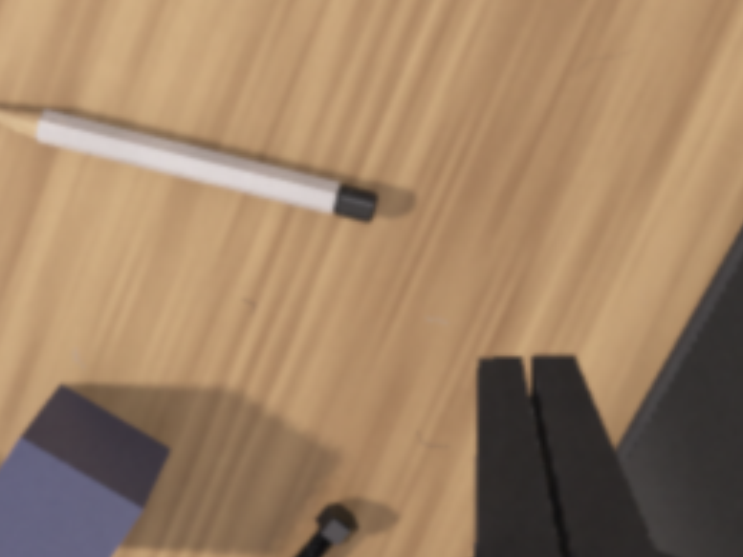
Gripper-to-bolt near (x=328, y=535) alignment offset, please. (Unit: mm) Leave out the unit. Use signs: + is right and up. [-38, -99]
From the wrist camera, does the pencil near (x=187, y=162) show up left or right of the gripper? left
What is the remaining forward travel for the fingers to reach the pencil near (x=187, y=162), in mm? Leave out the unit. 155
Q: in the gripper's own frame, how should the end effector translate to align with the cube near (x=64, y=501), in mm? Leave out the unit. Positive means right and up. [-97, -77]
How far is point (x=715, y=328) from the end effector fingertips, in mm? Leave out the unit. 170
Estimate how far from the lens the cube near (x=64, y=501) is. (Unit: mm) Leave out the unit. 295
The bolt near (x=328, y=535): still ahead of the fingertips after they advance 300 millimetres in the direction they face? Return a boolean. False
